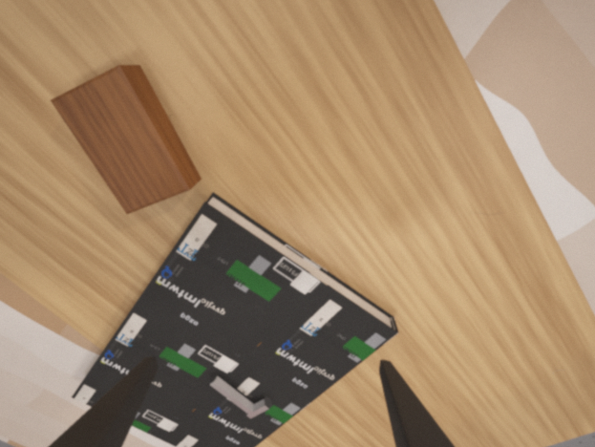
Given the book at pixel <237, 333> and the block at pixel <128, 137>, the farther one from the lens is the book.
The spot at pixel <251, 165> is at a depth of 16.0 cm.
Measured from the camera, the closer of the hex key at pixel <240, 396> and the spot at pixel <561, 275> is the spot at pixel <561, 275>.
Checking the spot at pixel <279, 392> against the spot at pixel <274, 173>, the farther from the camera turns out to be the spot at pixel <279, 392>.
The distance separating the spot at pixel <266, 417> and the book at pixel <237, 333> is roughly 7.7 cm.
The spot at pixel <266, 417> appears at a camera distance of 22.2 cm.
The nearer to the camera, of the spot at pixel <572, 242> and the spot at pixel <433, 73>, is the spot at pixel <433, 73>.
